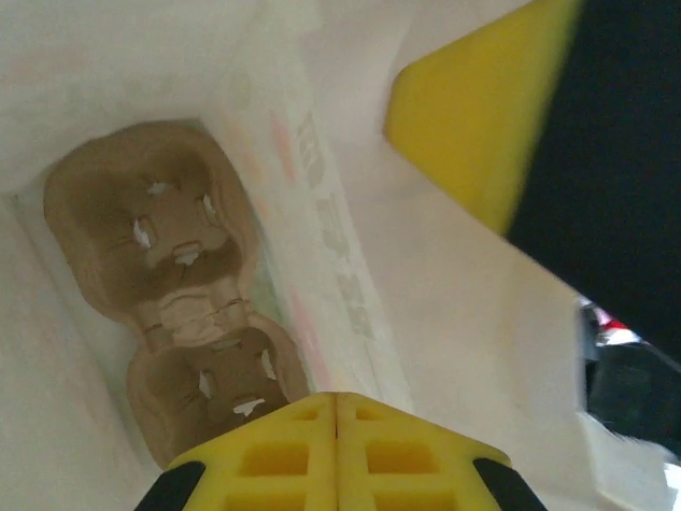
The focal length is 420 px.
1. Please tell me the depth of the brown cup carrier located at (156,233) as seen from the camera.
About 23.0 cm
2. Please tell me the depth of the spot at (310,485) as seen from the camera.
About 5.7 cm
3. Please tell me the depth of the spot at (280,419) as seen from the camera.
About 7.7 cm
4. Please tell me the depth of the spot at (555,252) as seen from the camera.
About 6.2 cm
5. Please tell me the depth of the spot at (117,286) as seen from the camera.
About 22.2 cm
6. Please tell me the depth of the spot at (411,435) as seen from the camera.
About 7.1 cm
